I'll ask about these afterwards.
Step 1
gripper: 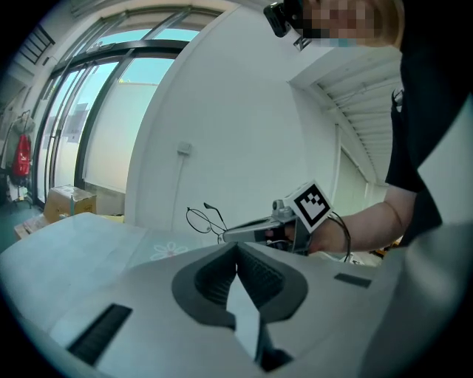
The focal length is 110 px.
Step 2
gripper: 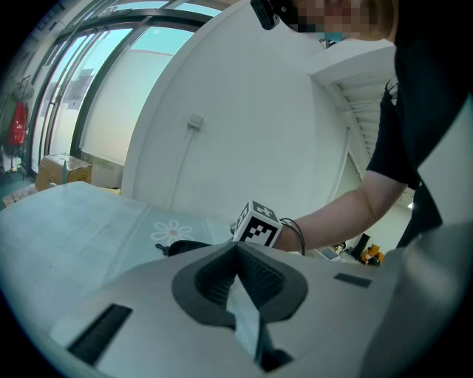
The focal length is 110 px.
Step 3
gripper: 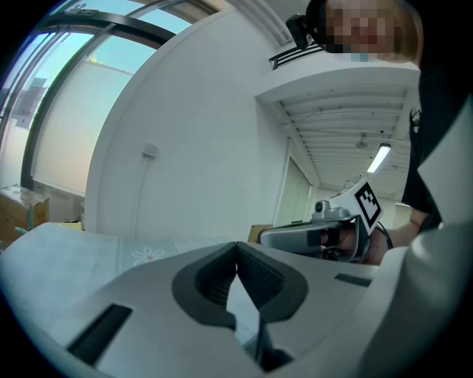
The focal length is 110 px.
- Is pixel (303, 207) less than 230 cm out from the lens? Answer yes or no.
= No
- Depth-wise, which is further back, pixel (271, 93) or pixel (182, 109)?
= pixel (271, 93)
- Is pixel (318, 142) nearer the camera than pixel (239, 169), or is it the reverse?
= pixel (239, 169)
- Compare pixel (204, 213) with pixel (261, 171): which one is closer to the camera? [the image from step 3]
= pixel (204, 213)
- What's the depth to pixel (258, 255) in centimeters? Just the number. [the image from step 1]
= 7.7
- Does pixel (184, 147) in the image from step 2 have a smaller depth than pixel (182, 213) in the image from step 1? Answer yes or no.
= Yes
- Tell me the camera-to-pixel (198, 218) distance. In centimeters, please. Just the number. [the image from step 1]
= 81.4
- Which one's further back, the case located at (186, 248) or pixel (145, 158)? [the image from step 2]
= pixel (145, 158)
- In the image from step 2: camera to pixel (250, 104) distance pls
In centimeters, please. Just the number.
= 72.0
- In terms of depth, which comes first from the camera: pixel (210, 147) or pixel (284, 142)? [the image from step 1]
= pixel (210, 147)
